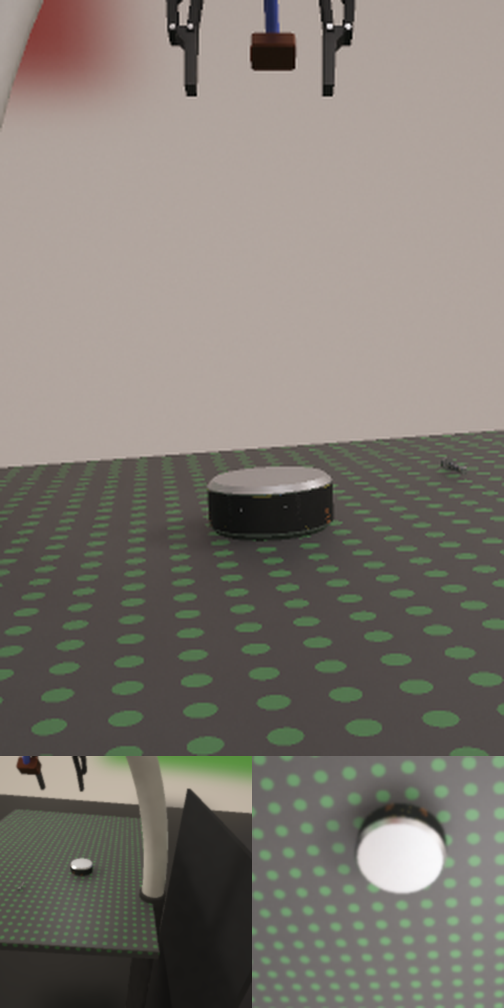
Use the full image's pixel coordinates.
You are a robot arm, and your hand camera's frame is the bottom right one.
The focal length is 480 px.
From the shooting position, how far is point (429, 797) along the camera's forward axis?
43.6 cm

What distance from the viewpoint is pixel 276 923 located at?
55.9 centimetres

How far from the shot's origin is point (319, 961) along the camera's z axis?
0.593 meters

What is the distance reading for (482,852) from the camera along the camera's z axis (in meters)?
0.467
